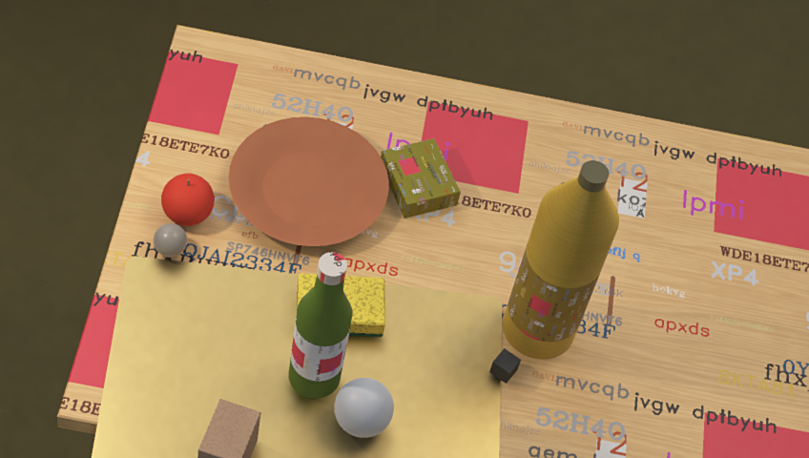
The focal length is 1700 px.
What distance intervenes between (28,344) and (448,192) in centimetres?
94.4

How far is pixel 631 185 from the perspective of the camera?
2.173 metres

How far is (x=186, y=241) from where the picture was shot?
2009 mm

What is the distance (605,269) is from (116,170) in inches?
45.00

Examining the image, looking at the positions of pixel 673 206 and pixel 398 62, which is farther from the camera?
pixel 398 62

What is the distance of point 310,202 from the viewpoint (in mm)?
2090

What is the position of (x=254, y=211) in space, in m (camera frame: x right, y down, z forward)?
(-0.182, -0.021, 2.059)

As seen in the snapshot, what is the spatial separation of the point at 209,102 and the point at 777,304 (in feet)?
2.471

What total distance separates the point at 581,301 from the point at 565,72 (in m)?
1.347

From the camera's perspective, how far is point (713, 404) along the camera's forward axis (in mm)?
2002

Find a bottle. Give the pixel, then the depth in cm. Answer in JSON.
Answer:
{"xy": [561, 264], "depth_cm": 184.8}

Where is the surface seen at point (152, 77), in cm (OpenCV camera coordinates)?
(-45.5, -27.3, 307.4)

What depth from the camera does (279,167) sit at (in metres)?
2.115

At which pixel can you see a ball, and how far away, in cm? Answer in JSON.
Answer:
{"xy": [363, 407], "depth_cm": 186.7}

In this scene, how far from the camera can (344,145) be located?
7.005 feet

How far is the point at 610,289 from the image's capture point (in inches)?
81.77

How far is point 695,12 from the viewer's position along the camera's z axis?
10.950ft

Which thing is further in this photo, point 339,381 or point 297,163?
point 297,163

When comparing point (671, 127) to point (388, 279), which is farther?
point (671, 127)
